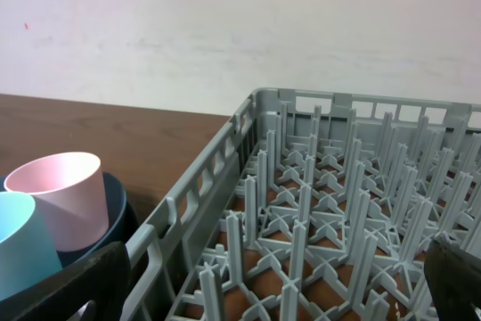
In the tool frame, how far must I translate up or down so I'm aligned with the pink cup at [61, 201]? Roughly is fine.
It's 0.07 m down in the gripper's frame.
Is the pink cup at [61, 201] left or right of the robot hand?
I'm going with left.
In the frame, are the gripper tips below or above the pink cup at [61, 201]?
The gripper tips appear below the pink cup at [61, 201] in the frame.
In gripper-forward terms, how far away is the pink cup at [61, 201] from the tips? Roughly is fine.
Still 0.14 m.
